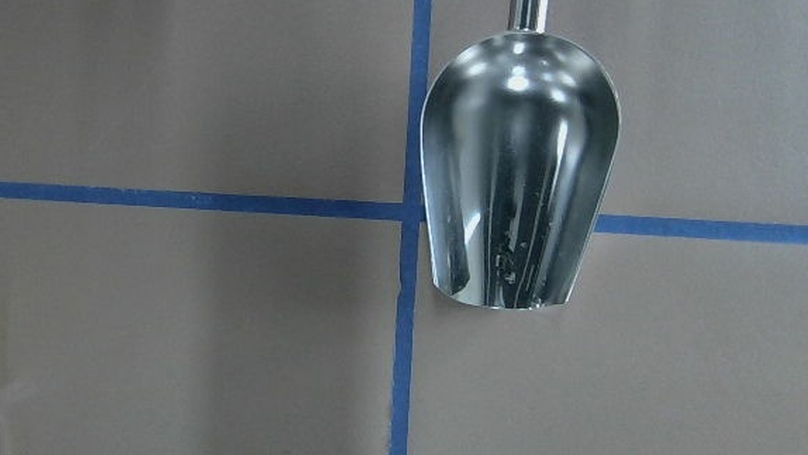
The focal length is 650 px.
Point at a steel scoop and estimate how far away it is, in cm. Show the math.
Location: (520, 165)
Edge pixels: (459, 54), (615, 93)
Size in pixels = √((615 − 459)² + (93 − 54)²) = 161 px
True size ≈ 7.7 cm
Depth = focal length × true size ÷ size in pixels = 650 × 7.7 ÷ 161 = 31.1 cm
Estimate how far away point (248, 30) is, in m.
0.384
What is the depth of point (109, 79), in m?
0.391
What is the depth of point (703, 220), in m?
0.353
